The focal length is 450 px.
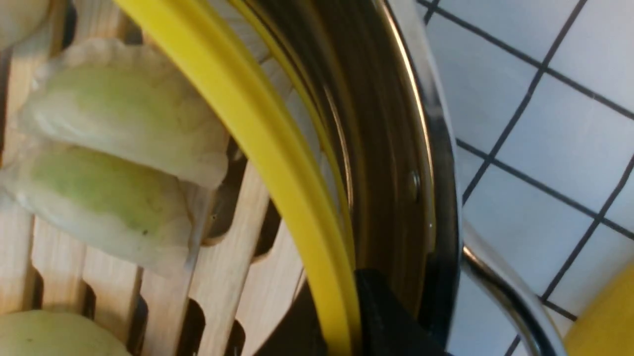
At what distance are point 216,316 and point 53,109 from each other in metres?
0.073

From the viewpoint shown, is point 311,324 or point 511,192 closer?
point 311,324

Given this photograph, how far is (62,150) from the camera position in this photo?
11.5 centimetres

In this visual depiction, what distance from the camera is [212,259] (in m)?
0.132

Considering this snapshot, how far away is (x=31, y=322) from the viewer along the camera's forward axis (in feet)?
0.458

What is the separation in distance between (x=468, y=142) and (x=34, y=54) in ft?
0.483

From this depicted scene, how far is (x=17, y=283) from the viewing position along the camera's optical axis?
14.1cm

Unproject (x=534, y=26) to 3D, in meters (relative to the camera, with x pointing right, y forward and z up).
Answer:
(0.079, 0.172, 0.061)

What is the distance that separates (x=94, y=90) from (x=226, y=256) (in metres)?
0.056

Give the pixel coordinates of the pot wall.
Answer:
[396, 148]

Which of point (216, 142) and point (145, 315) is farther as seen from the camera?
point (145, 315)

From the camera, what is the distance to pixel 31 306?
14.6cm

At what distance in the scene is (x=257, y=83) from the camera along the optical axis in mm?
67

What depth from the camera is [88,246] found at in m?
0.132

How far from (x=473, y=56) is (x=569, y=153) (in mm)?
53

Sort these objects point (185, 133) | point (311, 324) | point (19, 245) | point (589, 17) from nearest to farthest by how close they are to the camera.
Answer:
point (311, 324)
point (185, 133)
point (19, 245)
point (589, 17)

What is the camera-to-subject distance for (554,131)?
0.574 ft

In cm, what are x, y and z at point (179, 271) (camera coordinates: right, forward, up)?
(-4.4, 13.4, -2.5)
